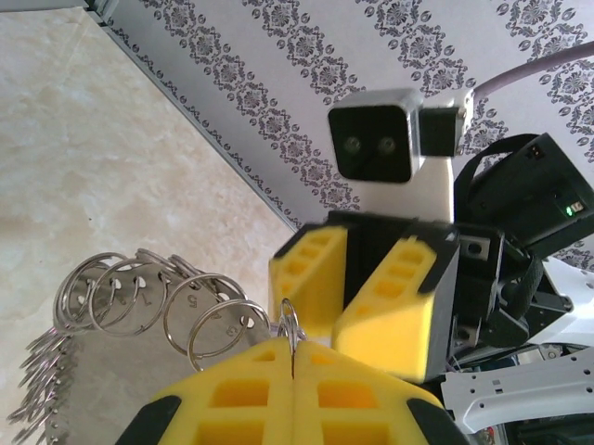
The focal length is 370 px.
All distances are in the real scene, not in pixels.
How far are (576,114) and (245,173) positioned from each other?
558 millimetres

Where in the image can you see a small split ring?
(290, 326)

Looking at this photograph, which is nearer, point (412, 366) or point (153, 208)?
point (412, 366)

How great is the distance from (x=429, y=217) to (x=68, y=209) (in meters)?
0.37

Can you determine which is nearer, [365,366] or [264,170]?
[365,366]

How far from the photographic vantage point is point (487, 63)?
53.6cm

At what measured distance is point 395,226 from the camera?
0.19 m

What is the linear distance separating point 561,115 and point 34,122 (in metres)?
0.71

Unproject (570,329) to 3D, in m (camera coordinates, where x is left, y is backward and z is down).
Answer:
(-0.217, -0.280, 0.081)

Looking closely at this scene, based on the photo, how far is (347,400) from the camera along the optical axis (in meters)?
0.07

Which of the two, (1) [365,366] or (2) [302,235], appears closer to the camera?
(1) [365,366]

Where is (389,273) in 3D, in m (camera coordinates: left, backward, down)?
(-0.040, -0.147, 0.019)

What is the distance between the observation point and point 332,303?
17.8cm

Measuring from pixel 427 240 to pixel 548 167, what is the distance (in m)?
0.11

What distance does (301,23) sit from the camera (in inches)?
22.57

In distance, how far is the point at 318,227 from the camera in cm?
19.2

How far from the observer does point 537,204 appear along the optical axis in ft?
0.69

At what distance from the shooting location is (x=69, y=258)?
362 millimetres
